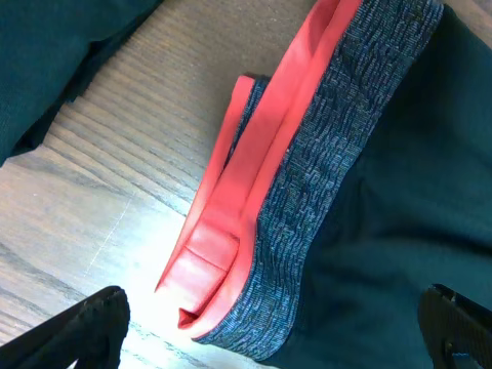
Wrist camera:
the grey waistband seen at column 406, row 15 alignment move from the tool axis: Right by 69 mm, up by 76 mm.
the black fabric seen at column 30, row 47 alignment move from the tool axis: Left by 108 mm, up by 63 mm.
fingertip plane to the grey waistband seen at column 406, row 15: 123 mm.
